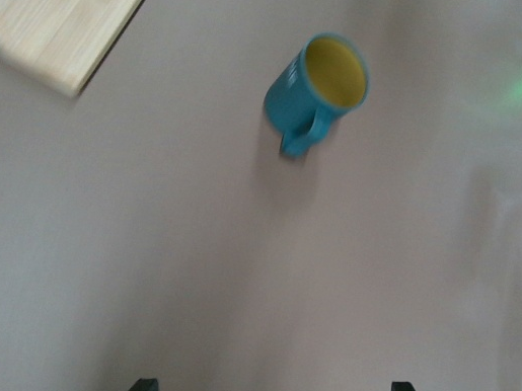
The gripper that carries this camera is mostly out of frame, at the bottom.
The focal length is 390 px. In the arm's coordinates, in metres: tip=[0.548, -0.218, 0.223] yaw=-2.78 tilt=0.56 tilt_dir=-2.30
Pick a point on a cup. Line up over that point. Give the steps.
Cup: at (330, 86)
Spot straight below the gripper: (170, 343)
Error right in the image: about 0.158 m
Error up in the image: about 0.277 m
Image right, in the arm's axes = (cos(yaw), sin(yaw)) = (cos(-2.78), sin(-2.78)) = (-0.935, -0.354)
Image up, in the arm's axes = (-sin(yaw), cos(yaw)) = (0.354, -0.935)
Move = error right * image right + error up * image up = 0.158 * (-0.935, -0.354) + 0.277 * (0.354, -0.935) = (-0.050, -0.315) m
New position = tip + move = (0.548, -0.218) + (-0.050, -0.315) = (0.498, -0.533) m
Distance to move = sqrt((-0.050)^2 + (-0.315)^2) = 0.319 m
Lined up before moving (within 0.02 m)? 0.319 >= 0.02, so no
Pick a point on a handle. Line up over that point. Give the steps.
Handle: at (294, 145)
Spot straight below the gripper: (170, 343)
Error right in the image: about 0.118 m
Error up in the image: about 0.204 m
Image right, in the arm's axes = (cos(yaw), sin(yaw)) = (cos(-2.78), sin(-2.78)) = (-0.935, -0.354)
Image up, in the arm's axes = (-sin(yaw), cos(yaw)) = (0.354, -0.935)
Move = error right * image right + error up * image up = 0.118 * (-0.935, -0.354) + 0.204 * (0.354, -0.935) = (-0.038, -0.233) m
New position = tip + move = (0.548, -0.218) + (-0.038, -0.233) = (0.510, -0.451) m
Distance to move = sqrt((-0.038)^2 + (-0.233)^2) = 0.236 m
Lined up before moving (within 0.02 m)? 0.236 >= 0.02, so no
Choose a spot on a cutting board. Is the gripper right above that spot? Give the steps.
Cutting board: at (56, 35)
Spot straight below the gripper: (170, 343)
Error right in the image: about -0.110 m
Error up in the image: about 0.271 m
Image right, in the arm's axes = (cos(yaw), sin(yaw)) = (cos(-2.78), sin(-2.78)) = (-0.935, -0.354)
Image up, in the arm's axes = (-sin(yaw), cos(yaw)) = (0.354, -0.935)
Move = error right * image right + error up * image up = -0.110 * (-0.935, -0.354) + 0.271 * (0.354, -0.935) = (0.199, -0.214) m
New position = tip + move = (0.548, -0.218) + (0.199, -0.214) = (0.747, -0.432) m
Distance to move = sqrt(0.199^2 + (-0.214)^2) = 0.292 m
Lined up (within 0.02 m)? 0.292 >= 0.02, so no
